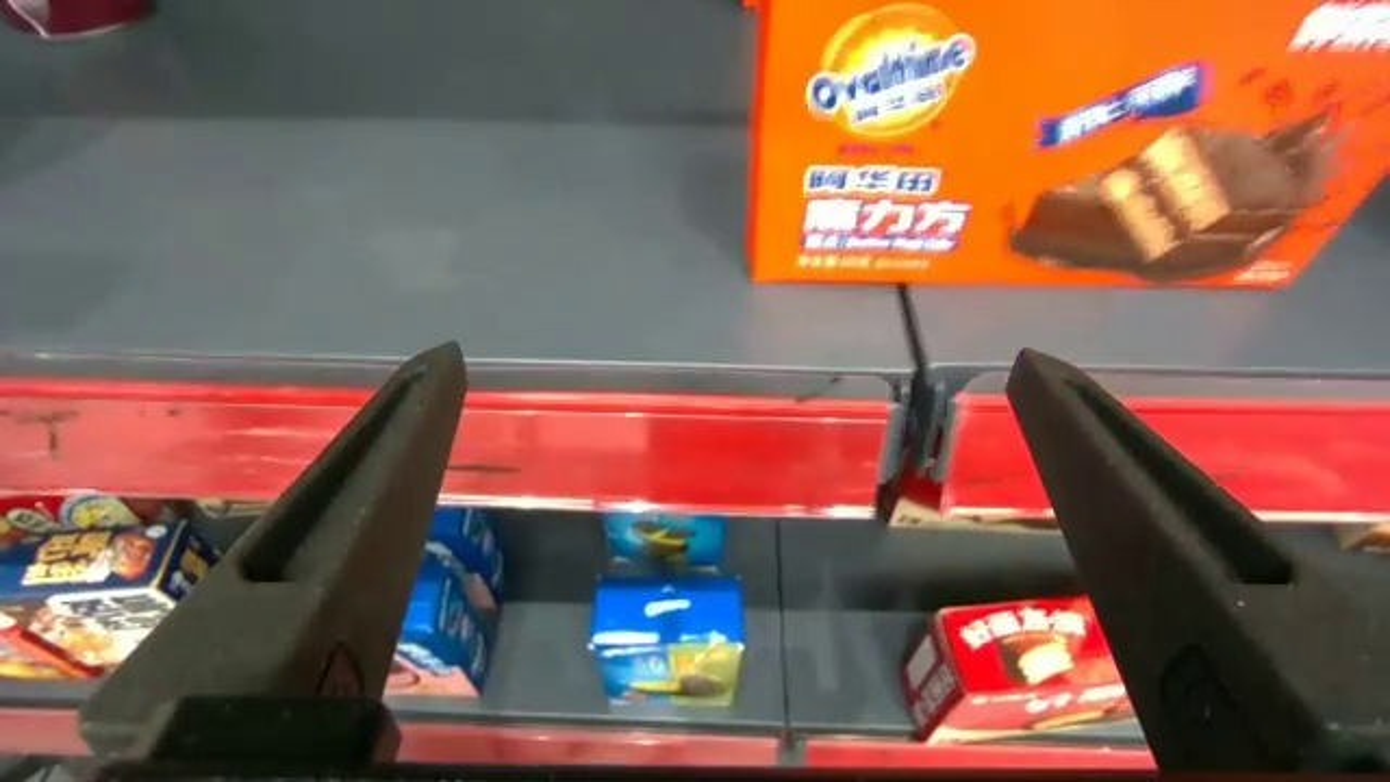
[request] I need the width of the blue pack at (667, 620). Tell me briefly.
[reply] It's about 3.9 inches across.
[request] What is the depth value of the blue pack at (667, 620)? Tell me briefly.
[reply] It's roughly 18.6 inches from the lens.
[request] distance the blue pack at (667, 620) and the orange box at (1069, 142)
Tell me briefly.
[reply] My estimate is 14.7 inches.
